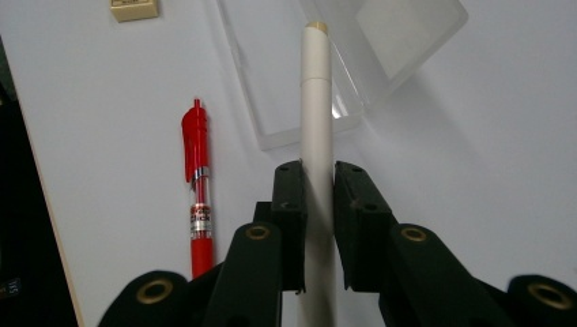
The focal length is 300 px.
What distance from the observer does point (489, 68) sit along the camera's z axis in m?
0.230

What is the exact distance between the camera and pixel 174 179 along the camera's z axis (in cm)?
18.6

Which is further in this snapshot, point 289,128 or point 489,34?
point 489,34

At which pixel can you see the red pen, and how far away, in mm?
(199,198), 173 mm

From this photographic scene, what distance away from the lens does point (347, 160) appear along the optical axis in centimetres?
19.5

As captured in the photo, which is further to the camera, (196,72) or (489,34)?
(489,34)

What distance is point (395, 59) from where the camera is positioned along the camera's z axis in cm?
17.2

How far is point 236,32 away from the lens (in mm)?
235

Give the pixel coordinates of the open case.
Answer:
(295, 75)

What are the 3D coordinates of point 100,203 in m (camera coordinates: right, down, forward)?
(-0.114, 0.024, 0.178)

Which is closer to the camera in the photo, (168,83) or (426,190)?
(426,190)

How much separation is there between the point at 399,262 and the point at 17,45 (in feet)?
0.984

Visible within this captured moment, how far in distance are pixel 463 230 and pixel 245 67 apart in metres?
0.184

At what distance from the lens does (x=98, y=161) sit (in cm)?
18.9

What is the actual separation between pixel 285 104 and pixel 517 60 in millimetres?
191

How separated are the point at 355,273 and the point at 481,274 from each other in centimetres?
14.4

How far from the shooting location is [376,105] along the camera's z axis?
21.1 cm

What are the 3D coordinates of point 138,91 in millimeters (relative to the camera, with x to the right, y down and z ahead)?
(-107, -51, 210)

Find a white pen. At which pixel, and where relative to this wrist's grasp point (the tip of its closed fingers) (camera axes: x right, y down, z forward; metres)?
(316, 116), offset (0.000, -0.021, -0.022)

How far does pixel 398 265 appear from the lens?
6.1cm
